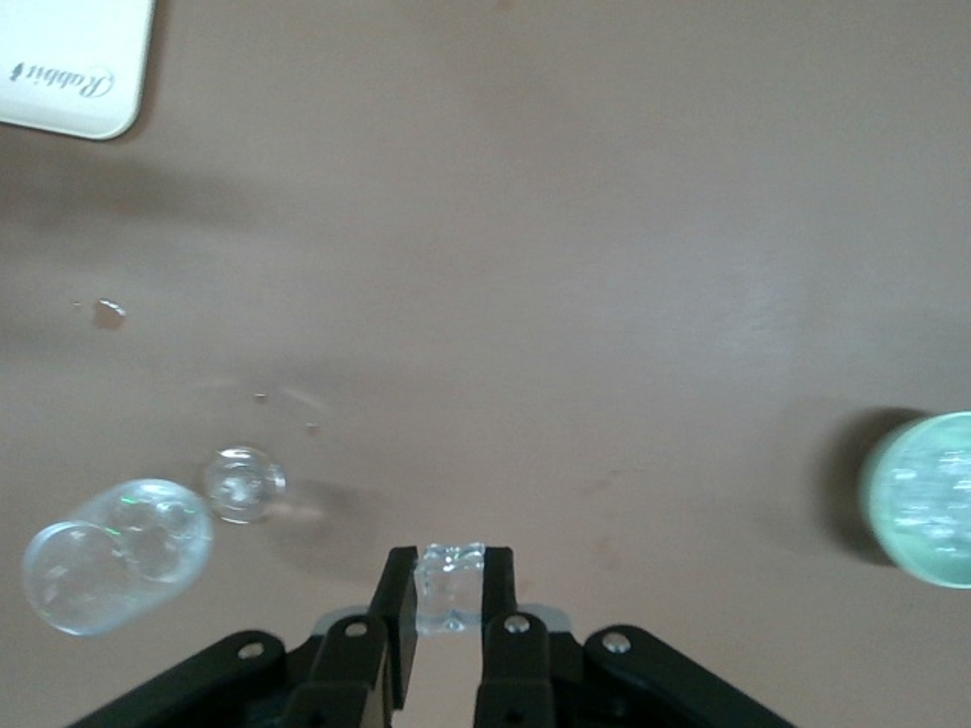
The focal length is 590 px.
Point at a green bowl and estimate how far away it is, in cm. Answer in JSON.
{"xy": [915, 493], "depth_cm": 46.6}
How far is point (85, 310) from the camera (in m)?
0.507
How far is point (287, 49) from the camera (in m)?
0.490
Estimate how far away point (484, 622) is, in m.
0.124
